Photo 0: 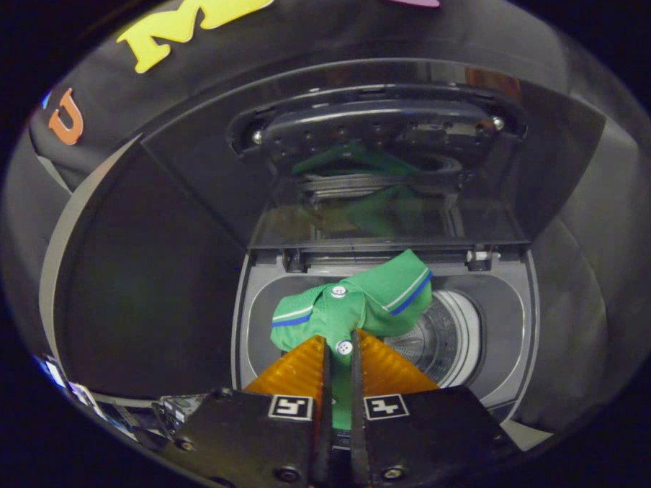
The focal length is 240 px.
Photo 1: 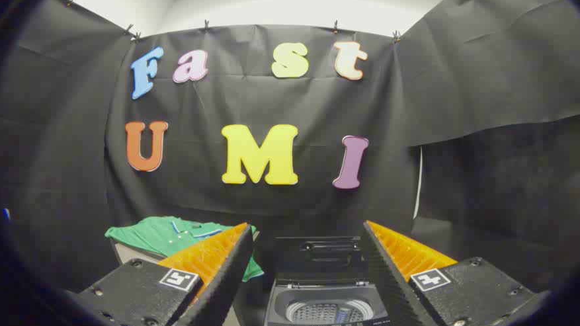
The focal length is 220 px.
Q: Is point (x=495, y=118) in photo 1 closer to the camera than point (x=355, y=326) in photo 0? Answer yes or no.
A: no
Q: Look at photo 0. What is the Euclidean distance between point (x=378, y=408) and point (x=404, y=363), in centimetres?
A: approximately 4.5 centimeters
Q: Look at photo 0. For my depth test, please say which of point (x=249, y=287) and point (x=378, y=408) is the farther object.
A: point (x=249, y=287)
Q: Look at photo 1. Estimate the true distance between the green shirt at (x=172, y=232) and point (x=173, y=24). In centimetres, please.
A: approximately 156.9 centimeters
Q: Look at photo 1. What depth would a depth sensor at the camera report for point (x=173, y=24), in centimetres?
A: approximately 109.8 centimeters
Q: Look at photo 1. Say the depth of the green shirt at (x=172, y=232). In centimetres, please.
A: approximately 56.0 centimeters
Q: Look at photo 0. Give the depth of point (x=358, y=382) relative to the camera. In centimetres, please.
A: approximately 8.5 centimeters
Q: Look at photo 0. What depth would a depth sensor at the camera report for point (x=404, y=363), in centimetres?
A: approximately 9.9 centimeters
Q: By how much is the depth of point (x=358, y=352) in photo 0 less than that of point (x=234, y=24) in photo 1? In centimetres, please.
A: 94.0 centimeters
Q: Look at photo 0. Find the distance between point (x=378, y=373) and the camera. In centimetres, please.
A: approximately 9.2 centimeters
